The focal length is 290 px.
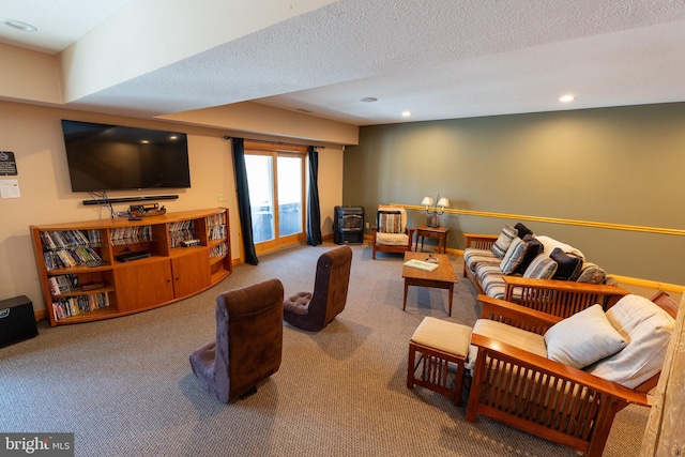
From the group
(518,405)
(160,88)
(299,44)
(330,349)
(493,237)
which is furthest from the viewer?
(493,237)

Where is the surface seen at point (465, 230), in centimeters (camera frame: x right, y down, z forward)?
(234, 4, 552)

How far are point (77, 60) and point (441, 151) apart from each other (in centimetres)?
513

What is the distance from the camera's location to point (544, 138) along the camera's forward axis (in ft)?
15.3

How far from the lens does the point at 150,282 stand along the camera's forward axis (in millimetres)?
3240

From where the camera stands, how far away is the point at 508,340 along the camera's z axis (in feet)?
6.71

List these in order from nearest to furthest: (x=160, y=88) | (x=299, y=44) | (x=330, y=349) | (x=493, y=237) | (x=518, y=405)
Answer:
1. (x=299, y=44)
2. (x=518, y=405)
3. (x=160, y=88)
4. (x=330, y=349)
5. (x=493, y=237)

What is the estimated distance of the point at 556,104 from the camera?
4.05 metres

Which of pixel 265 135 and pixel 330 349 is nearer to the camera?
pixel 330 349

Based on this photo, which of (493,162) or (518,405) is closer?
(518,405)

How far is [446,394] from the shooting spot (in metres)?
2.02

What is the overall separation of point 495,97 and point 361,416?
397cm

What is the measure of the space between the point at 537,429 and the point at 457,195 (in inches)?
170

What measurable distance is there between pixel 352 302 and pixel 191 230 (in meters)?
2.34

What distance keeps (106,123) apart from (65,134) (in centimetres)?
38

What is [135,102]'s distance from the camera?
2.56 metres

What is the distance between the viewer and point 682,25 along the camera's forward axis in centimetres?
183

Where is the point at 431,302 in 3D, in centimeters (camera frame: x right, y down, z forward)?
(111, 92, 358)

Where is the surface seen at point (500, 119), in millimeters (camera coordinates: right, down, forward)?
(2696, -1864, 4934)

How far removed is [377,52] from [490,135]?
444 centimetres

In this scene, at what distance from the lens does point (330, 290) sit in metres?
2.71

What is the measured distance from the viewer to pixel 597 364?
1678mm

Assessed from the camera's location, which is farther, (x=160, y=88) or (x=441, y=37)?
(x=160, y=88)
